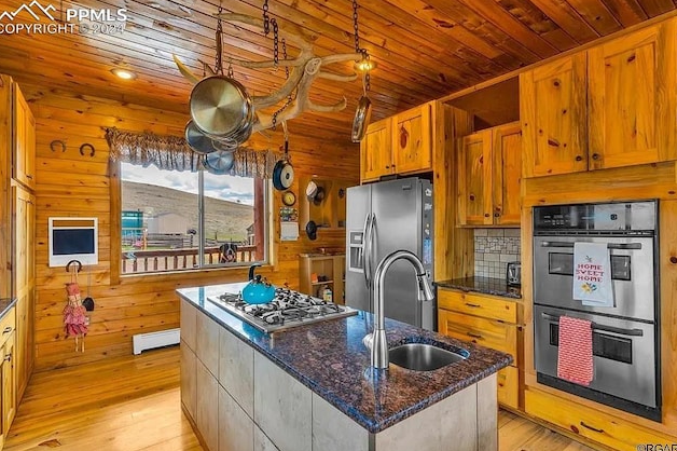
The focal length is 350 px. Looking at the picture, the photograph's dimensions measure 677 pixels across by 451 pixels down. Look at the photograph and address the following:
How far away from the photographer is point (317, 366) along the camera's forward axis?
1.22m

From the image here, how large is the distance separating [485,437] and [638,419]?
4.38ft

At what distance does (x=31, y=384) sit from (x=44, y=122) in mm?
2334

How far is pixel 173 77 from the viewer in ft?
10.3

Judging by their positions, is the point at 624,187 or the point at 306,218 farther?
the point at 306,218

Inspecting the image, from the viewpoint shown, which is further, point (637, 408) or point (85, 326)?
point (85, 326)

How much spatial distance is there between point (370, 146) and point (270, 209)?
1.74 meters

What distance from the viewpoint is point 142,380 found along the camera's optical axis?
10.2 feet

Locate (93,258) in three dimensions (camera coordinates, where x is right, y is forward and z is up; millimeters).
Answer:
(-2388, 3445, -321)

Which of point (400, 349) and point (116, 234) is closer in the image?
point (400, 349)

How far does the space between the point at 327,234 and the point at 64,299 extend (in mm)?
3142

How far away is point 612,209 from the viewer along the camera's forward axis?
202 centimetres

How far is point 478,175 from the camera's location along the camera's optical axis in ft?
9.87

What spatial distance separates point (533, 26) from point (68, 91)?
4.01 meters

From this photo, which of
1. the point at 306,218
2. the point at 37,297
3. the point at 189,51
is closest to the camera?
the point at 189,51

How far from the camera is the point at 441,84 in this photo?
11.0 feet

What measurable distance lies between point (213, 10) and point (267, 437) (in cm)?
231

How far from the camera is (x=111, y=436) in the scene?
2.29m

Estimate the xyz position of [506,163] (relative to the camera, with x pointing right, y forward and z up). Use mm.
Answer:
(1309, 2775, 483)

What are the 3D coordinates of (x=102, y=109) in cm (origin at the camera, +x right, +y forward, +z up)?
(-238, 357, 117)

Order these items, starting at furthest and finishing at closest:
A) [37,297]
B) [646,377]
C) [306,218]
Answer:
[306,218] > [37,297] > [646,377]

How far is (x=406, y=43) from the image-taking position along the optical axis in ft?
8.54

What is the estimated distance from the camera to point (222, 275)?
4.27 m
